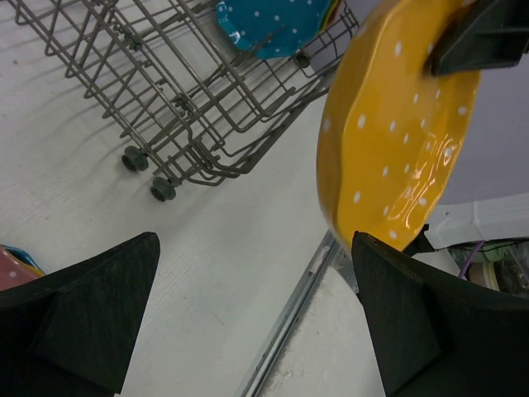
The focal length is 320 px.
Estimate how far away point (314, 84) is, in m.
0.733
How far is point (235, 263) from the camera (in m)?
0.488
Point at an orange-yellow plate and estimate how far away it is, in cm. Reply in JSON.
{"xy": [395, 120], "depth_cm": 20.2}
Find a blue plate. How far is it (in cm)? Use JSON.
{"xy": [249, 21], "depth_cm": 54.8}
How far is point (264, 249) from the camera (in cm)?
53.1
